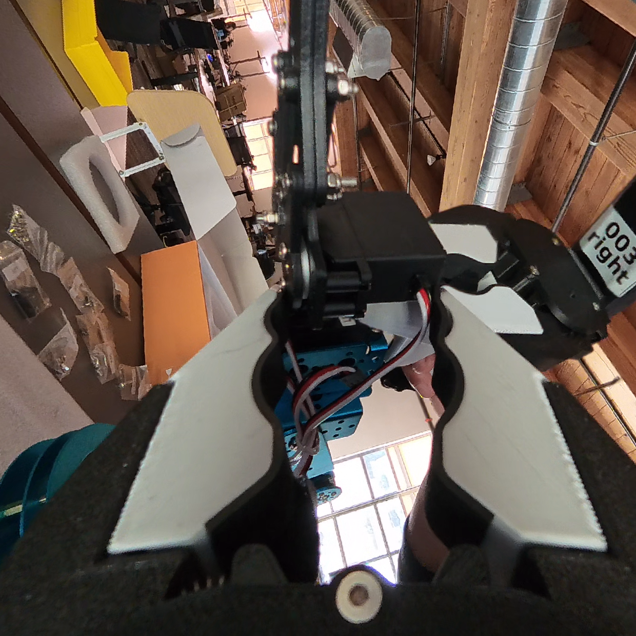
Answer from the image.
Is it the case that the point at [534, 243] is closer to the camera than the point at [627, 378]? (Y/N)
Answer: Y
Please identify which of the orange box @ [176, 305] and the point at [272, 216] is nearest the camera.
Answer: the point at [272, 216]
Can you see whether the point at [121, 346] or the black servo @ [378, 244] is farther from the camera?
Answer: the point at [121, 346]
